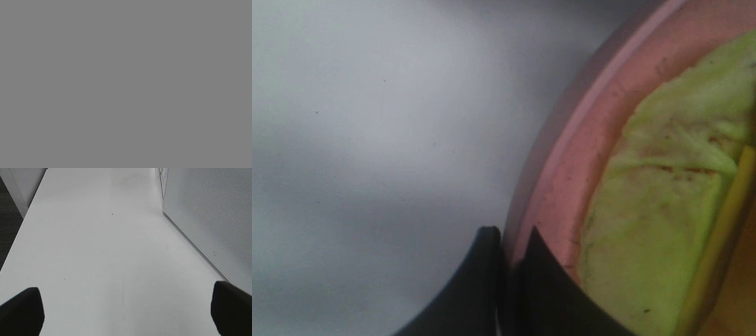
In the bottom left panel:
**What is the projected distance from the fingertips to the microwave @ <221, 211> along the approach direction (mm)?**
Moving straight along its axis, the tool tip reaches the level of the microwave @ <221, 211> after 258 millimetres.

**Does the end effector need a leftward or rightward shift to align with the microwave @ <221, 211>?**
With the gripper as reference, the microwave @ <221, 211> sits to the right.

